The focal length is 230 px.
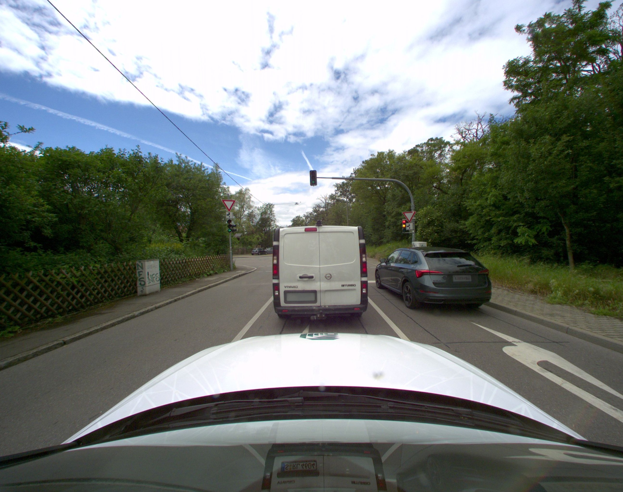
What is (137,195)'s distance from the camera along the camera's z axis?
775cm

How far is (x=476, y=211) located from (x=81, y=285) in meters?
17.7

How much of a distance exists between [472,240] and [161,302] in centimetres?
1672

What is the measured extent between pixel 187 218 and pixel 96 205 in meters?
7.15

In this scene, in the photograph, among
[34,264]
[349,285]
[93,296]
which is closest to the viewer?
[349,285]

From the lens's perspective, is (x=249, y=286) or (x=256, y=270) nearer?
(x=249, y=286)

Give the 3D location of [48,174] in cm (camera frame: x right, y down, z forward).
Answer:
(-682, -176, 595)

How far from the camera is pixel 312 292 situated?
14.1 feet

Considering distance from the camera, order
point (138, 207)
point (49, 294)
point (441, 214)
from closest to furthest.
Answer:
point (49, 294) < point (138, 207) < point (441, 214)

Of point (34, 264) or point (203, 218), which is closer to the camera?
point (34, 264)

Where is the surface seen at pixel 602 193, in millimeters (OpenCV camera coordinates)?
(10941, -1917, 8910)

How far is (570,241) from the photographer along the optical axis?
10031 millimetres

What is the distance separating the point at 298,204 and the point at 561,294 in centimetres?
2808

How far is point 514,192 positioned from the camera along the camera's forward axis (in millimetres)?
11404

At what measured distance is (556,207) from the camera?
972 cm

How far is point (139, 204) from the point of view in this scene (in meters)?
7.57

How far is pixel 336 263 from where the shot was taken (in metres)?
4.43

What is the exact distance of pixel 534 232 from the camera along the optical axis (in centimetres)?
1074

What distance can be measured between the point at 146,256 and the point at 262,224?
192 ft

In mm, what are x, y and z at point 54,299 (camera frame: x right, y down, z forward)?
(-6255, 1305, 5579)

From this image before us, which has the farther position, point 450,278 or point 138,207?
point 138,207

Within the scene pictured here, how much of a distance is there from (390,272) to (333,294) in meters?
3.23

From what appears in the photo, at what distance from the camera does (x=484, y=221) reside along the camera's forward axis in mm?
13492
